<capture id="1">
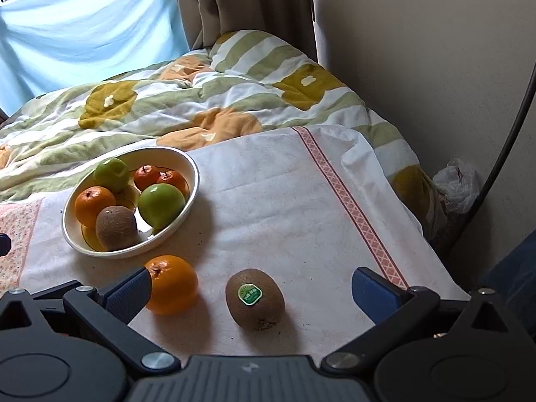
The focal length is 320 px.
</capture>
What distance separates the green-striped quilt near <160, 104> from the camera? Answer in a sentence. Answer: That's 93 centimeters.
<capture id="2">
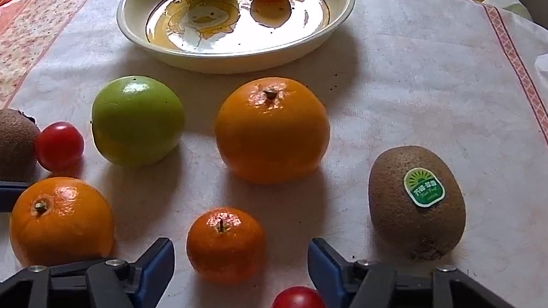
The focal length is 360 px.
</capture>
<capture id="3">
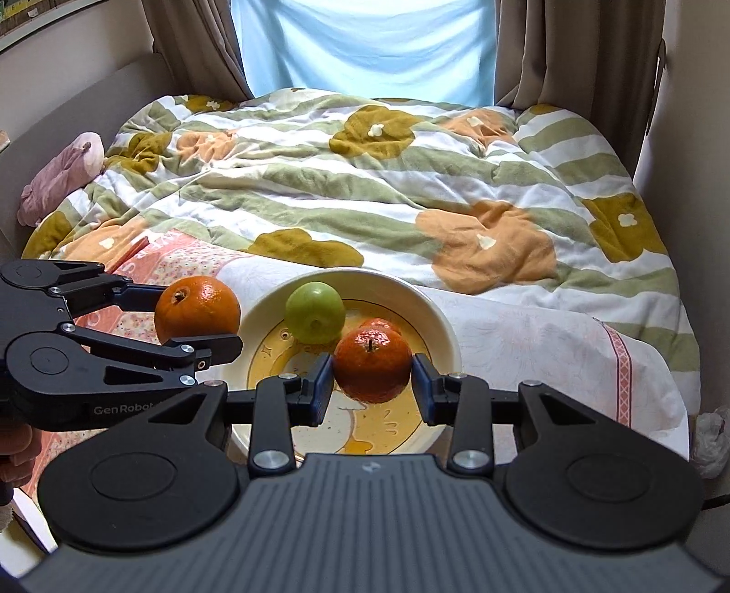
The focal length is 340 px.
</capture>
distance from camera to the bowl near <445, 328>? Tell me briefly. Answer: Approximately 27 centimeters.
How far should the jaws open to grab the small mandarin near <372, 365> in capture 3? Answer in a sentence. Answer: It measures about 3 centimeters.
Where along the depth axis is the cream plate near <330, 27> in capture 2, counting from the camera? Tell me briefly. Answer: About 24 centimeters.
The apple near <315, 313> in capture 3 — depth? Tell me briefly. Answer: Close to 28 centimeters.
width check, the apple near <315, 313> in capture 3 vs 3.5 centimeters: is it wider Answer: yes
